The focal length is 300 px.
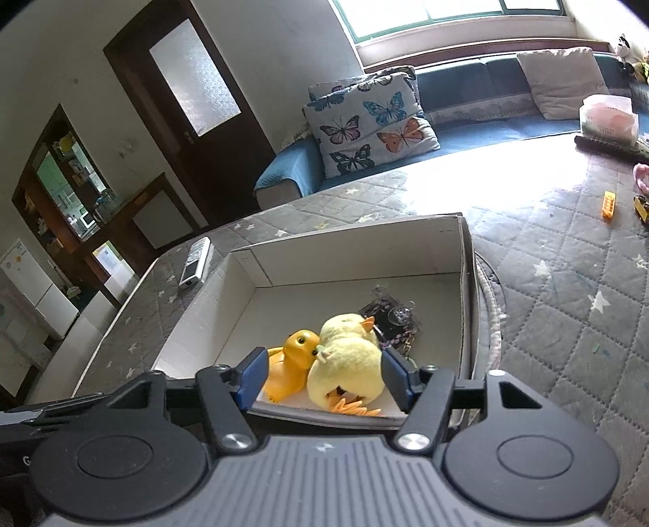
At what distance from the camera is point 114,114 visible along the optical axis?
1793 millimetres

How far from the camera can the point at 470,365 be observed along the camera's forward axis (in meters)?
0.144

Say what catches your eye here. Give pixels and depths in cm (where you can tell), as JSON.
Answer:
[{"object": "yellow plush chick", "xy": [345, 360], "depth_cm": 19.7}, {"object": "remote control", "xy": [195, 264], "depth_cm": 54.9}, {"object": "orange plastic duck", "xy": [289, 365], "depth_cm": 24.5}, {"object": "orange block", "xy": [609, 204]}, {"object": "white cardboard box", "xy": [467, 259], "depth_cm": 20.7}]

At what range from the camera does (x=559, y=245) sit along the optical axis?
24.9 centimetres

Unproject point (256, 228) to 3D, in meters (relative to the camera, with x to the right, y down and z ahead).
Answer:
(-0.133, -0.104, 0.581)

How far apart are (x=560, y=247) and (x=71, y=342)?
14.215 feet

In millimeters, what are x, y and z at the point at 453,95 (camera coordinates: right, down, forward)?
(745, -1065, 1378)

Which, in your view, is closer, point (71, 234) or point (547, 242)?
point (547, 242)

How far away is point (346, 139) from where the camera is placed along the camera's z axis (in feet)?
4.745

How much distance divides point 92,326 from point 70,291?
33.46 inches

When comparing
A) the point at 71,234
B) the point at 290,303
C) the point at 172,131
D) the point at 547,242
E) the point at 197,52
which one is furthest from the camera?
the point at 71,234

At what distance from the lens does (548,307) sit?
21.2cm

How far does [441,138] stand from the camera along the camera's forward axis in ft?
4.532

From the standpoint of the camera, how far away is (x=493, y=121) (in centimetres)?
133.6

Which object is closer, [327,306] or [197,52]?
[327,306]

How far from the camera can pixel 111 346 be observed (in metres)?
0.509

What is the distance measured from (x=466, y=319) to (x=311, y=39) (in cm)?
195.8

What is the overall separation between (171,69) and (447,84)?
2112mm
